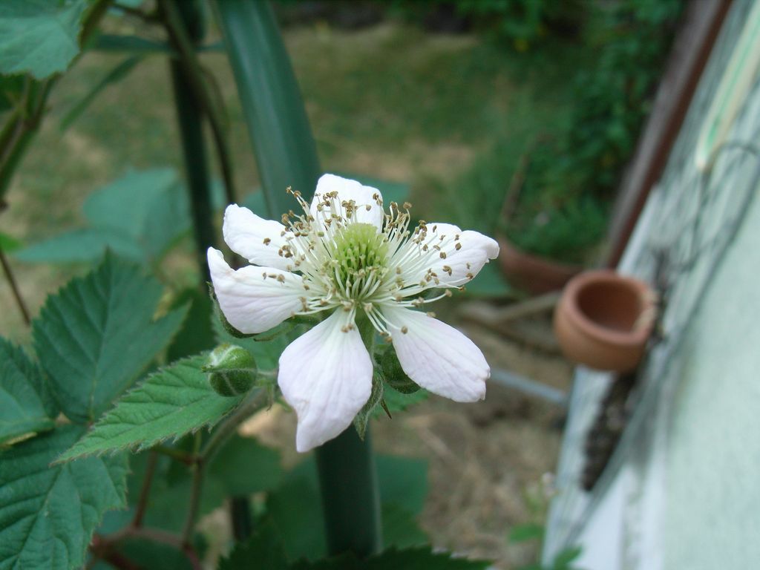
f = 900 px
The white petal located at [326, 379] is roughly 0.4 inches across.
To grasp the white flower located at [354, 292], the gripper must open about 1.3 inches.
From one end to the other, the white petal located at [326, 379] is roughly 0.6 inches.
